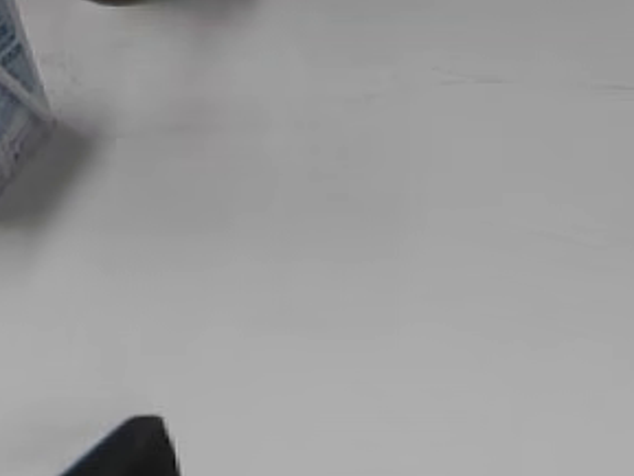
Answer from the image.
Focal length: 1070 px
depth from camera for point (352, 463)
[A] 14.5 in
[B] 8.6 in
A
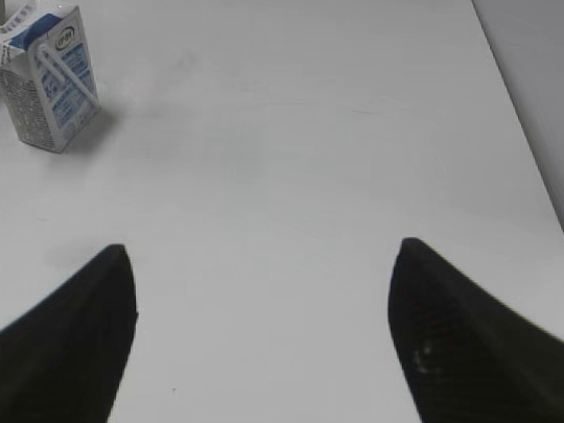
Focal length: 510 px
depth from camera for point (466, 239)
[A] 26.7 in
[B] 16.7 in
B
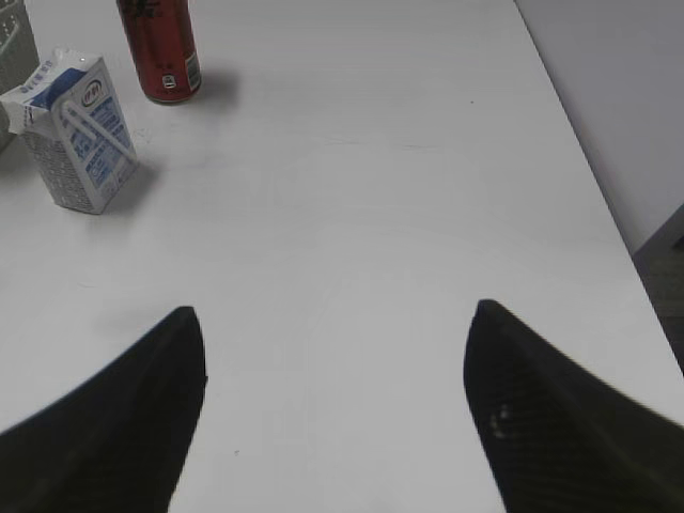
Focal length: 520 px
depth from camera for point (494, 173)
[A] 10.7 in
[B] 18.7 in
B
